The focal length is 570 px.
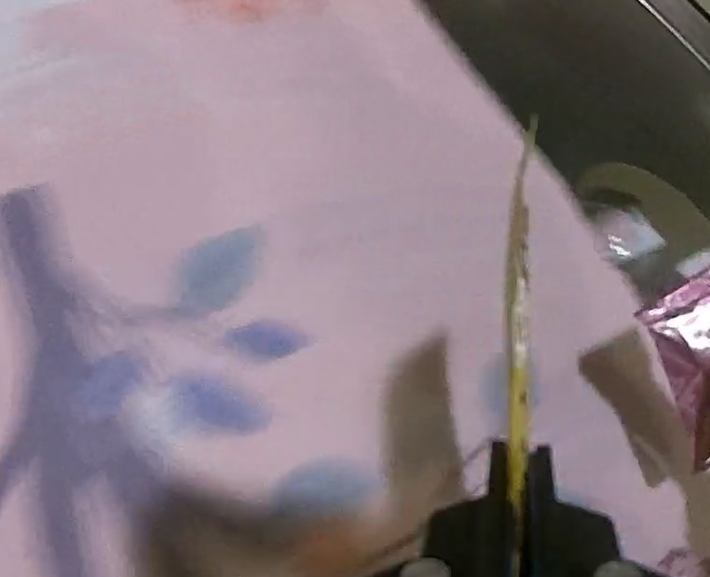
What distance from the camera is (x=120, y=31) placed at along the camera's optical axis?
0.804 feet

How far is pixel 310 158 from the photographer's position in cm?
25.3

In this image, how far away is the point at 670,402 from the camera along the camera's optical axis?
0.885 feet

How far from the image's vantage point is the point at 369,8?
318 millimetres

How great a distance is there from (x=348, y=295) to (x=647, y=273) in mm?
267

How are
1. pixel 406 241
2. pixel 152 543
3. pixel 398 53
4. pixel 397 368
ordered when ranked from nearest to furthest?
pixel 152 543 → pixel 397 368 → pixel 406 241 → pixel 398 53

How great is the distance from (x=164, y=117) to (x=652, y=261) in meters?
0.347

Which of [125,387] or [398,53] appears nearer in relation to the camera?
[125,387]

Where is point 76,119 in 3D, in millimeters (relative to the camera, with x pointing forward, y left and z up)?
(216, 121, 70)

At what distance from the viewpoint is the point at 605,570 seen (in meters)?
0.070

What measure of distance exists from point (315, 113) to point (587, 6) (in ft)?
1.284

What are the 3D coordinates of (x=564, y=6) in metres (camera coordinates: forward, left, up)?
(0.514, -0.194, 0.294)

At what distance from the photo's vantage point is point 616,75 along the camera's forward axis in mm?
521

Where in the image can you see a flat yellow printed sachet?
[520, 301]

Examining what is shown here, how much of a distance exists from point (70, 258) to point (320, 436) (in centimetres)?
11.1

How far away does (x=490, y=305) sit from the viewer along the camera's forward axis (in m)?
0.256

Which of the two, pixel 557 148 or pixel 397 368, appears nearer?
pixel 397 368

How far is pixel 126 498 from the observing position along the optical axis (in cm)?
16.5
